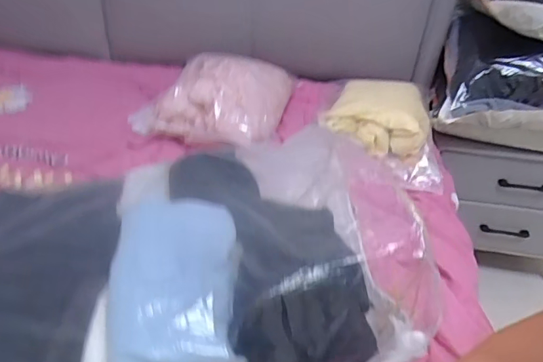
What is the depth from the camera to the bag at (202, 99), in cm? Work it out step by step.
Edge pixels: (130, 116), (276, 129)
Real span across the line of sight ≈ 35.2 cm
Span in the image = √((276 − 130)² + (129 − 116)²) = 147 px
Focal length ≈ 450 px
Distance = focal length × real span ÷ span in the image = 450 × 35.2 ÷ 147 = 107.8 cm
